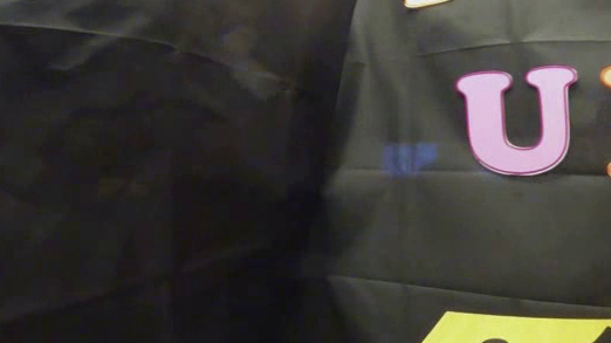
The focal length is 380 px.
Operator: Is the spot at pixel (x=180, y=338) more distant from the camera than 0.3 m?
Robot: Yep.
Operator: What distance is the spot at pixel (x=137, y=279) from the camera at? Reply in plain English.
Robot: Maybe 0.507 m.
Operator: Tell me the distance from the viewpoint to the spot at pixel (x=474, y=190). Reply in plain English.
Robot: The camera is 0.868 m from the spot at pixel (x=474, y=190).
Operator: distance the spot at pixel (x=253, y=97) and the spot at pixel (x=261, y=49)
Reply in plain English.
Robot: roughly 0.121 m
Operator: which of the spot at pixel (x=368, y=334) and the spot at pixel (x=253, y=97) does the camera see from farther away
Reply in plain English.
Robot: Farther: the spot at pixel (x=368, y=334)
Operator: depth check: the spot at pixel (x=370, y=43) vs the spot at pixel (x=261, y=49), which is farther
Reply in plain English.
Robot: The spot at pixel (x=370, y=43) is the farther one.
